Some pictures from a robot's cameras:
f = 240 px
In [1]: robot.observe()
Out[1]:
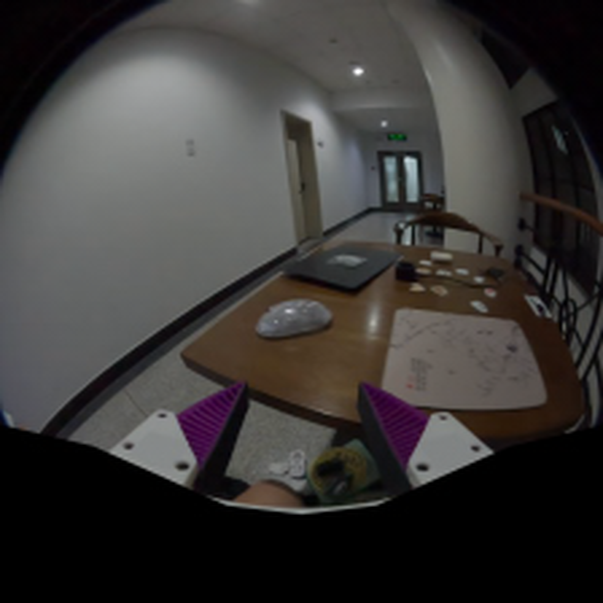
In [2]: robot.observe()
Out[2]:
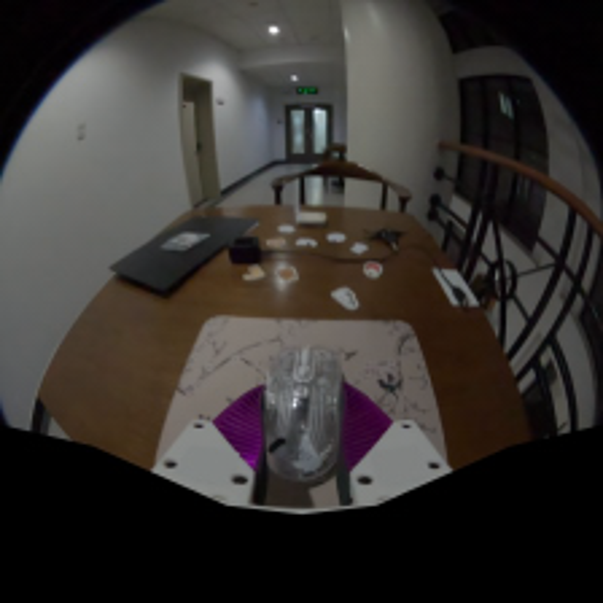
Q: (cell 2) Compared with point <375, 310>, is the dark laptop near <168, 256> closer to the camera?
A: no
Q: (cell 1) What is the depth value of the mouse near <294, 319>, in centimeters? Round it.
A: about 36 cm
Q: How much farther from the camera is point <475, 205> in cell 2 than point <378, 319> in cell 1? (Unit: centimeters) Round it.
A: 43 cm
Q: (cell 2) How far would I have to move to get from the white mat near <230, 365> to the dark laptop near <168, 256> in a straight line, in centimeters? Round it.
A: about 30 cm
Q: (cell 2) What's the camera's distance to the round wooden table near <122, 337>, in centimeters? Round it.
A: about 26 cm
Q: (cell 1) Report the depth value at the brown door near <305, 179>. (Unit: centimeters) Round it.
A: about 353 cm
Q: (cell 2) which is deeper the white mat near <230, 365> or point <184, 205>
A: point <184, 205>
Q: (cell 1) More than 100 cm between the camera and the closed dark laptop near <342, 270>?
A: no
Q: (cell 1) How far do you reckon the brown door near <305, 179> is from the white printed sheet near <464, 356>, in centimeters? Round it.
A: about 389 cm
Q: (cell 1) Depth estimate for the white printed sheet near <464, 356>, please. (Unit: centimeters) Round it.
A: about 25 cm
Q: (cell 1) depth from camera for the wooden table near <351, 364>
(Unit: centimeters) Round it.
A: about 28 cm
